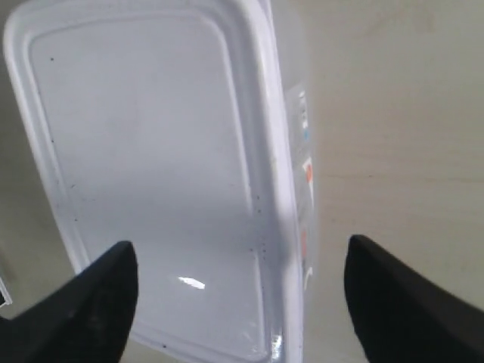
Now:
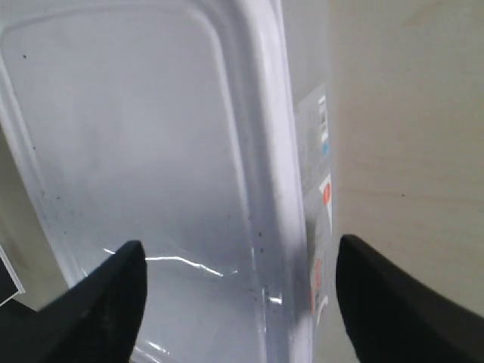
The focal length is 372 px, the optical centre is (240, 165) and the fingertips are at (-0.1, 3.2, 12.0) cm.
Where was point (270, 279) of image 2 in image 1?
[266, 237]
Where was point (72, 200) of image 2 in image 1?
[87, 187]
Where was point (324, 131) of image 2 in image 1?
[304, 120]
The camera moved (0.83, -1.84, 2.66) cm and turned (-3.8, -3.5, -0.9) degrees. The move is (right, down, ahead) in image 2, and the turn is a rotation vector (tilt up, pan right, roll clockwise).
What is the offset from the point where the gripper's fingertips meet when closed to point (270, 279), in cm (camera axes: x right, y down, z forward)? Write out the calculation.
Match in image 1: (266, 237)
Lens distortion: small
Corrected for the turn = (266, 237) rotated by (3.8, 3.5, 0.9) degrees = (288, 213)
Disparity in y = 213 - 279 = -66 px
Pixels from centre = 213 - 165 = 48 px
Depth = (focal length * move down - pixels from centre * move ahead) / disparity = (372 * (-1.84) - 48 * 2.66) / (-66) = (-684.48 - 127.68) / (-66) = -812.16 / (-66) = 12.3 cm
Right of the camera = (x - centre x) * depth / focal length = (270 - 240) * 12.3 / 372 = 1.0 cm
Down from the camera = (y - centre y) * depth / focal length = (279 - 165) * 12.3 / 372 = 3.8 cm
Offset = (right, down, depth) - fingertips = (1.0, 3.8, 12.3) - (-0.1, 3.2, 12.0) = (1.1, 0.6, 0.3) cm
Between the fingers? yes
